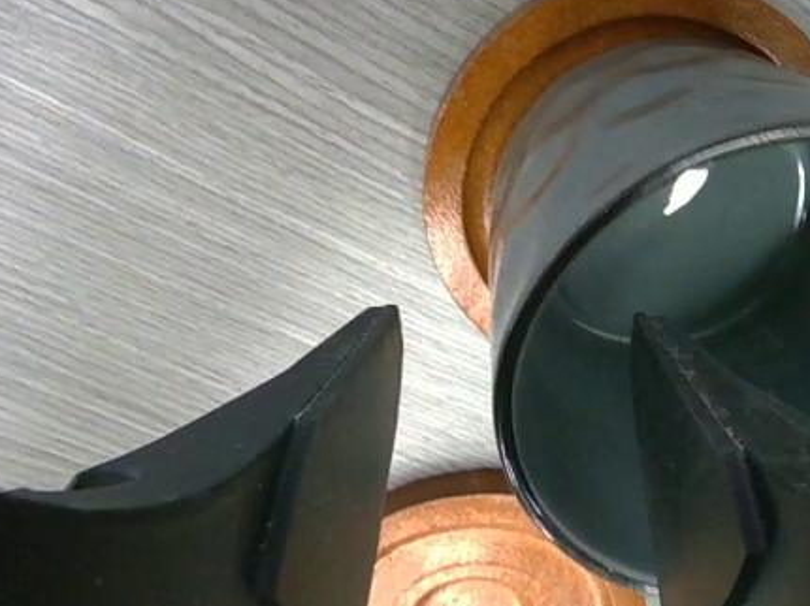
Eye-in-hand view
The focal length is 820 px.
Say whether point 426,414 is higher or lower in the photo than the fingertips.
Lower

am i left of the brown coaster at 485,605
No

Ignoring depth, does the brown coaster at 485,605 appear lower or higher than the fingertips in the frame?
Lower

